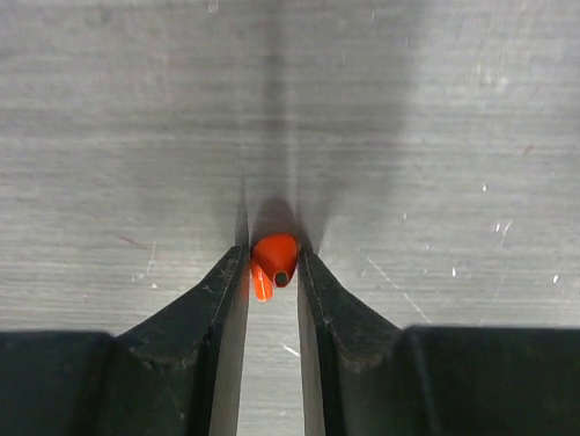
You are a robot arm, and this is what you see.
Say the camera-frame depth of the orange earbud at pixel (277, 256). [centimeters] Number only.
14.1
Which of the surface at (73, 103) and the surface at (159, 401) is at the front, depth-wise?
surface at (159, 401)
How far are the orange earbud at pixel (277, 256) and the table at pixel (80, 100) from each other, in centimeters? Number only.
7.1
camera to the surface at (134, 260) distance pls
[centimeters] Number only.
15.4
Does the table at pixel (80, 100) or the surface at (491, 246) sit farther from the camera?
surface at (491, 246)
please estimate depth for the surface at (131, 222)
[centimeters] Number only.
14.2
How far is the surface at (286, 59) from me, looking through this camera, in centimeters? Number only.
10.7
